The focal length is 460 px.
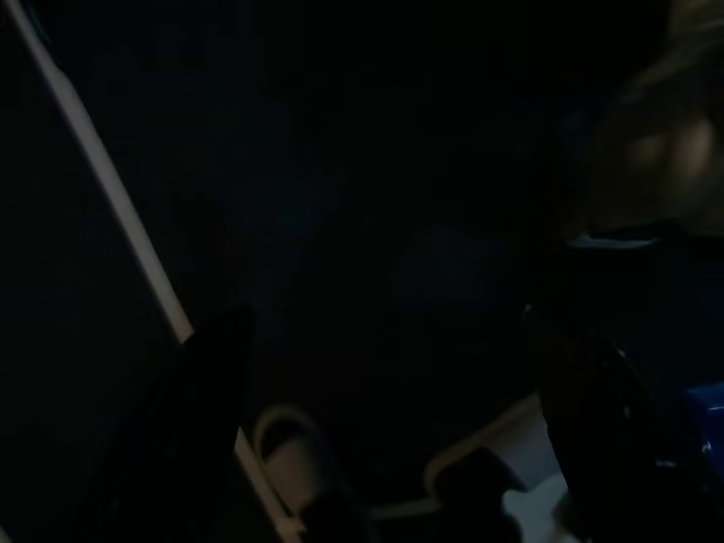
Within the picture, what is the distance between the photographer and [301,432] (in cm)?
62.5

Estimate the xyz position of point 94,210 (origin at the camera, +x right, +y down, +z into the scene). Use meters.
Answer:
(-0.392, -0.085, 0.656)

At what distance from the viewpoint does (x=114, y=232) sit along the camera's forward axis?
2.150 feet

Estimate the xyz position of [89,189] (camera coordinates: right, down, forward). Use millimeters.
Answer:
(-398, -116, 656)

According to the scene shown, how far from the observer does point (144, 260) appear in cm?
65.3

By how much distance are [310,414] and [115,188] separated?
422mm

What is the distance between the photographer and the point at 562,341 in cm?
8.8

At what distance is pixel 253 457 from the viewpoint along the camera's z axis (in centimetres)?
63.7

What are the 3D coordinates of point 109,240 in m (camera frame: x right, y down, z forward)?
(-0.372, -0.043, 0.659)

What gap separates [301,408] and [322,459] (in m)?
0.073

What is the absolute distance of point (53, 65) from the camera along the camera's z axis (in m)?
0.646

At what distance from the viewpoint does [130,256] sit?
0.655 metres

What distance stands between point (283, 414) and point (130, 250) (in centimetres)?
31.9

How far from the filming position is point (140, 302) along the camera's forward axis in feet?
2.168

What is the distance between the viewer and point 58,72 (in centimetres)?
64.6
